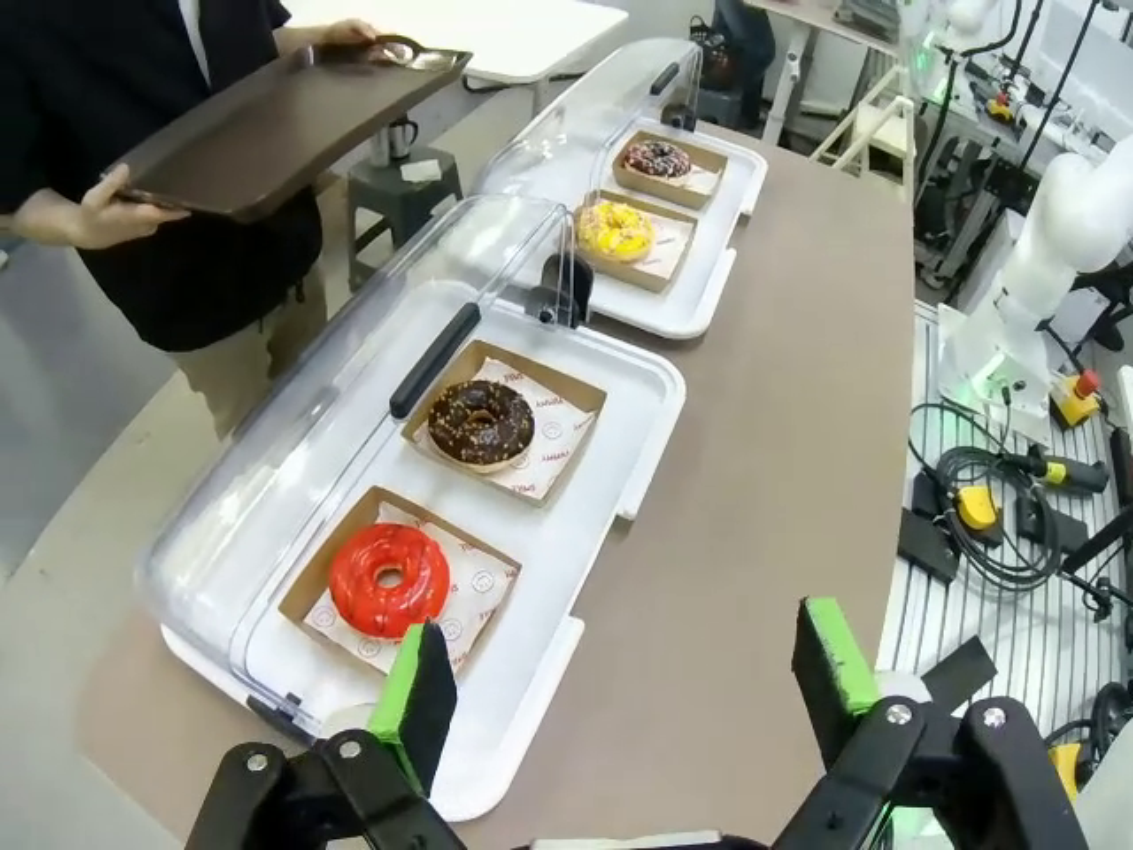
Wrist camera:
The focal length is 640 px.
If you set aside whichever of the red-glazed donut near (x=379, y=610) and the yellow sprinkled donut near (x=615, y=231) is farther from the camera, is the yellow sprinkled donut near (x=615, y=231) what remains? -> No.
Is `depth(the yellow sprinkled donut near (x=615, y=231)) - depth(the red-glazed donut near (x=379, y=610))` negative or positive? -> Positive.
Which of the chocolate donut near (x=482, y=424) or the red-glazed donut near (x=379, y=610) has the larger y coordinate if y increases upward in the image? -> The chocolate donut.
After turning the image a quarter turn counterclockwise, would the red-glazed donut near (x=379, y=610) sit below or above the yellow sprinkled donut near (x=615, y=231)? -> Below.
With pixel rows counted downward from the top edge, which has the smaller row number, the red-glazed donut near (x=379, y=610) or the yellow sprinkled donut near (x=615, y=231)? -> The yellow sprinkled donut.
